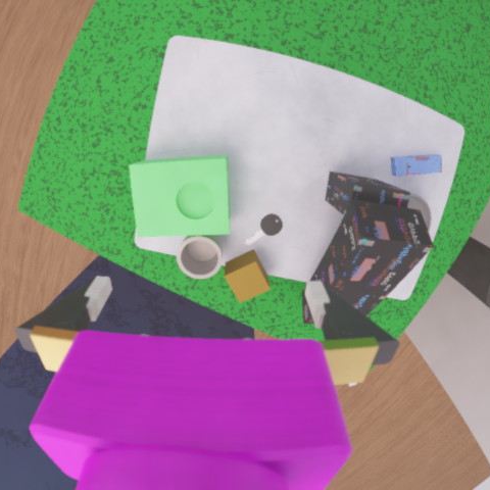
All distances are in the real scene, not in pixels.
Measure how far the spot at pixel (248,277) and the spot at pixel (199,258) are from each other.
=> 6.7 cm
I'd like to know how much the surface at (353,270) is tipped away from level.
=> 33 deg
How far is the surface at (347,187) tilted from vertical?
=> 0 deg
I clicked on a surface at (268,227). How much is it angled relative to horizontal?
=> 0 deg
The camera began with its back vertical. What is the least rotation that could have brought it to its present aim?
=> 70 deg
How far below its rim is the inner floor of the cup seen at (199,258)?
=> 3.4 cm
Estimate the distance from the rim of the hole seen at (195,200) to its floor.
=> 0.8 cm
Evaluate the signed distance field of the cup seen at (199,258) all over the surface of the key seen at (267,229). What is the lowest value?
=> 2.9 cm
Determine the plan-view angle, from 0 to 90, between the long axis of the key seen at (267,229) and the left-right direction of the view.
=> 46 deg
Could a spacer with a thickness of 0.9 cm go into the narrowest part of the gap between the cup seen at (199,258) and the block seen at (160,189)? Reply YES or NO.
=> NO
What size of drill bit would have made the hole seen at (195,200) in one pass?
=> 3.8 cm
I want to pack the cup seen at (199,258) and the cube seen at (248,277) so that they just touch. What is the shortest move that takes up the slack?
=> 1.0 cm
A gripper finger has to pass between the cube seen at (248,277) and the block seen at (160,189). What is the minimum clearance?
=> 4.5 cm
